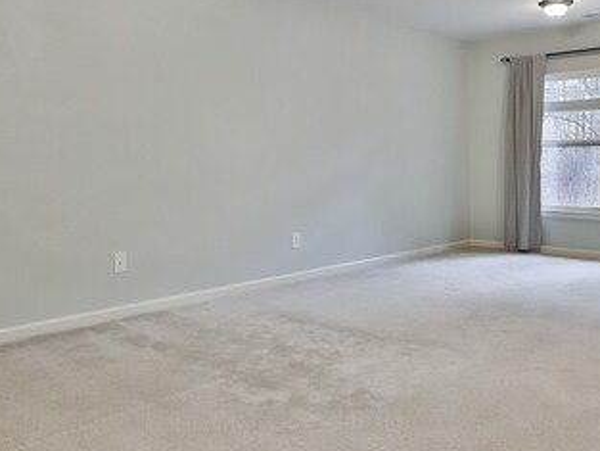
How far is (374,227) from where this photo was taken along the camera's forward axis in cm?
562

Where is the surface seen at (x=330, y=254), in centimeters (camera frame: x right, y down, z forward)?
(28, 23, 525)

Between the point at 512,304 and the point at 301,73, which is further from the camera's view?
the point at 301,73

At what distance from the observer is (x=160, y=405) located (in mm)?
2596

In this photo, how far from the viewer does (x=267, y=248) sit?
15.6ft

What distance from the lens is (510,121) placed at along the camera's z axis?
20.5 feet

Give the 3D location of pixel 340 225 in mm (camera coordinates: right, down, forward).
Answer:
(369, -11, 5298)

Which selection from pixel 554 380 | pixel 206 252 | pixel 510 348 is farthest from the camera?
pixel 206 252

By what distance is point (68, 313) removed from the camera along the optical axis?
150 inches

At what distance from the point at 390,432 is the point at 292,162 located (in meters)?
2.94

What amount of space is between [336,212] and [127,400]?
288 cm

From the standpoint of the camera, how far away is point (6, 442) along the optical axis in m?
2.34

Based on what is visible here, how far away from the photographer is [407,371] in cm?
286

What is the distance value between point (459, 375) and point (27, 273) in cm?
241

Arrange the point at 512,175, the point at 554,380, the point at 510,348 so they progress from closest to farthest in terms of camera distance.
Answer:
the point at 554,380 < the point at 510,348 < the point at 512,175

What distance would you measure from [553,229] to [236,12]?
393cm

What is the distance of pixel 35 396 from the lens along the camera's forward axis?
277 cm

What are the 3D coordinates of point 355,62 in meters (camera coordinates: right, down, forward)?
(0.51, -1.46, 5.29)

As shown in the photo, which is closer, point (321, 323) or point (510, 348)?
point (510, 348)

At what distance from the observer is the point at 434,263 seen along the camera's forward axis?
5.66m

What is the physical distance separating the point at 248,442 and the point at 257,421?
172 mm

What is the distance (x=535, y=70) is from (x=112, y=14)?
4203 millimetres
